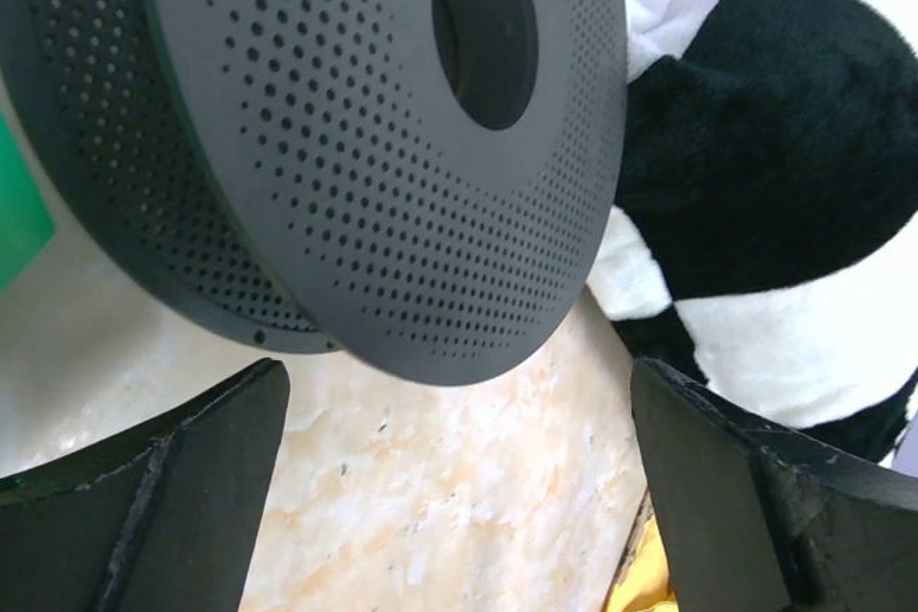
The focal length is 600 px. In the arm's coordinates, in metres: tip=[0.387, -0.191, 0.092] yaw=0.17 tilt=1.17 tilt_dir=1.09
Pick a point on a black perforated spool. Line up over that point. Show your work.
Black perforated spool: pixel (77, 56)
Going straight down, the gripper lands at: (430, 373)
Offset right in the picture ~ -0.056 m
Offset up in the picture ~ 0.077 m
Picture right, in the arm's axes = (cos(yaw), sin(yaw)) = (cos(0.17), sin(0.17)) = (0.986, 0.169)
Picture up, in the arm's axes = (-sin(yaw), cos(yaw)) = (-0.169, 0.986)
Move = offset right * picture right + offset up * picture up = -0.056 * (0.986, 0.169) + 0.077 * (-0.169, 0.986) = (-0.068, 0.066) m
New position = tip + move = (0.387, -0.191) + (-0.068, 0.066) = (0.319, -0.125) m
Length of the move = sqrt((-0.068)**2 + 0.066**2) = 0.095 m
Lined up already (within 0.02 m)? 0.095 >= 0.02, so no
